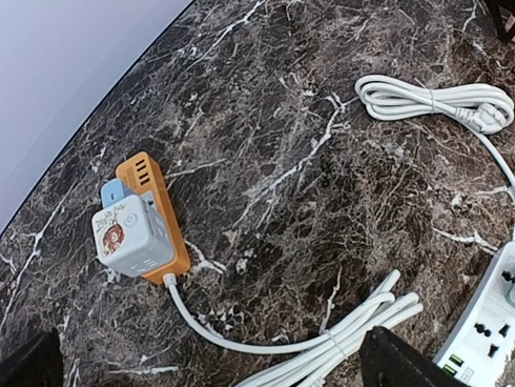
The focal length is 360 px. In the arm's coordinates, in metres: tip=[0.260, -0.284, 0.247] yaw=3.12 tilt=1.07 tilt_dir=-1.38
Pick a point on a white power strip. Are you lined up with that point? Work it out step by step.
White power strip: at (474, 354)
Where the gripper would land if lowered straight down: (308, 368)
Offset right in the picture: about 0.134 m
Offset up in the picture: about -0.017 m, after correcting for the viewing angle (in raw pixels, the point is above the landing spot)
Picture right, in the arm's axes = (cos(yaw), sin(yaw)) = (cos(3.12), sin(3.12)) = (-1.000, 0.022)
Picture up, in the arm's axes = (-sin(yaw), cos(yaw)) = (-0.022, -1.000)
Move = offset right * picture right + offset up * picture up = 0.134 * (-1.000, 0.022) + (-0.017) * (-0.022, -1.000) = (-0.134, 0.020) m
New position = tip + move = (0.260, -0.284) + (-0.134, 0.020) = (0.126, -0.264) m
Distance to move = sqrt((-0.134)^2 + 0.020^2) = 0.135 m
Lined up (within 0.02 m)? 0.135 >= 0.02, so no
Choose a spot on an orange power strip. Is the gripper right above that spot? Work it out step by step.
Orange power strip: at (140, 172)
Where the gripper would land if lowered straight down: (308, 368)
Offset right in the picture: about -0.172 m
Offset up in the picture: about 0.229 m
Picture right, in the arm's axes = (cos(yaw), sin(yaw)) = (cos(3.12), sin(3.12)) = (-1.000, 0.022)
Picture up, in the arm's axes = (-sin(yaw), cos(yaw)) = (-0.022, -1.000)
Move = offset right * picture right + offset up * picture up = -0.172 * (-1.000, 0.022) + 0.229 * (-0.022, -1.000) = (0.167, -0.233) m
New position = tip + move = (0.260, -0.284) + (0.167, -0.233) = (0.427, -0.517) m
Distance to move = sqrt(0.167^2 + (-0.233)^2) = 0.287 m
Lined up (within 0.02 m)? 0.287 >= 0.02, so no
